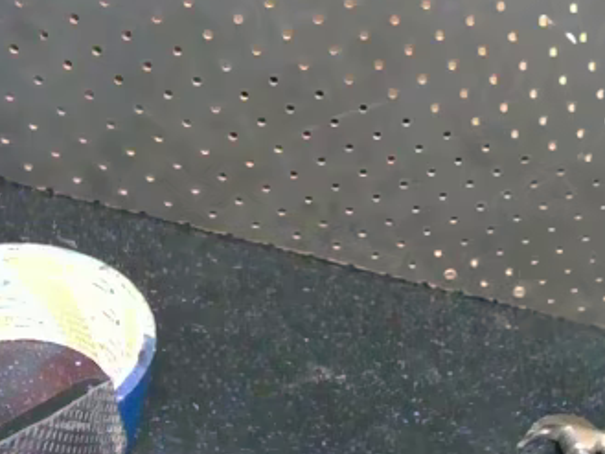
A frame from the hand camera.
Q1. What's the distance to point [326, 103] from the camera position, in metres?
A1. Approx. 0.33 metres.

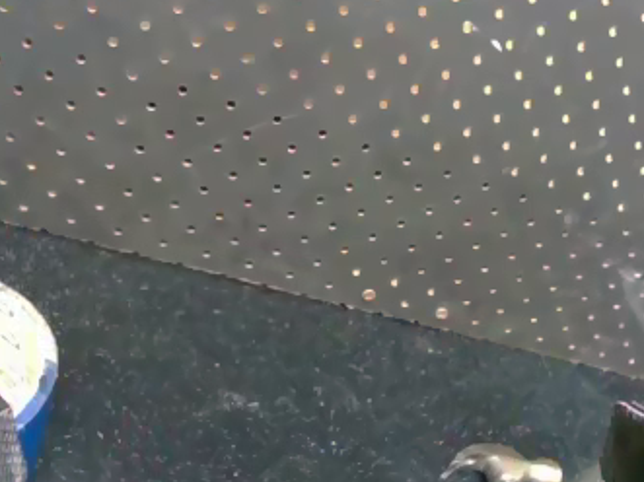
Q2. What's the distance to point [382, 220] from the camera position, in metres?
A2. Approx. 0.37 metres.

